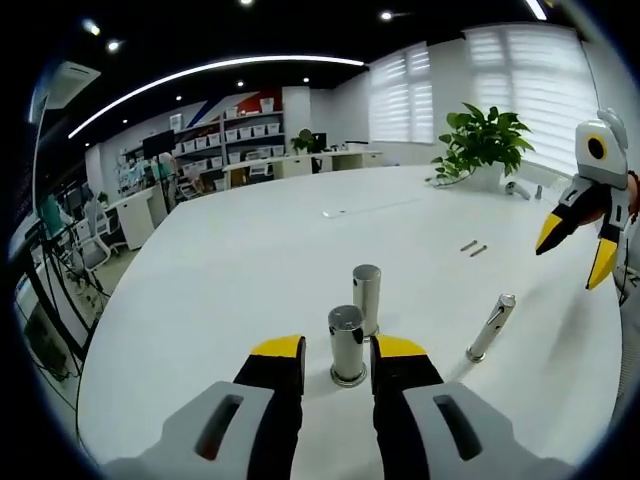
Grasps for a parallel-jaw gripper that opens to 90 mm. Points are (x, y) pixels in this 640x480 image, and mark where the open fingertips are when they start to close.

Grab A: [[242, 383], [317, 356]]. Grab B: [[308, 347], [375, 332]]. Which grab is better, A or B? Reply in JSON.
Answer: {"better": "B", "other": "misses"}

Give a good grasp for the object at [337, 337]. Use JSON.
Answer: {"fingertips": [[313, 348], [378, 347]]}

